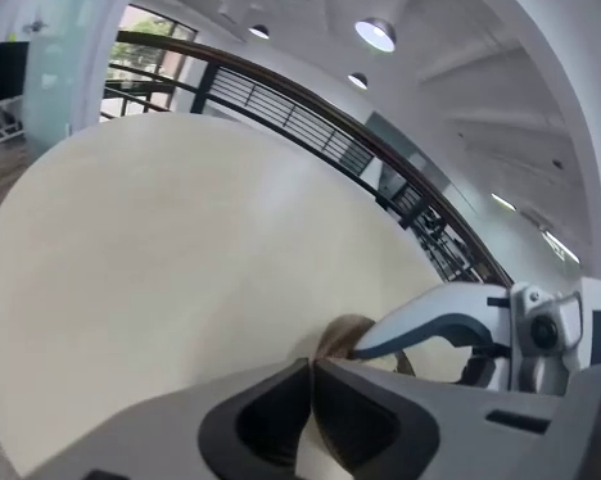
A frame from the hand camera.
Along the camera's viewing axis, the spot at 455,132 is 469.5 centimetres out.
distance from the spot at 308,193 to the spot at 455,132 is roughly 716.3 centimetres
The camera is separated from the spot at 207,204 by 24.4 centimetres.
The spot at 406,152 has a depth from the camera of 551.0 centimetres.
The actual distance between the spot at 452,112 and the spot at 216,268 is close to 695.4 centimetres.
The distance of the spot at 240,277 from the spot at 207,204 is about 11.9 centimetres.
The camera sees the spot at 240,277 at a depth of 18.9 centimetres.
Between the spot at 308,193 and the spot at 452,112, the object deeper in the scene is the spot at 452,112.
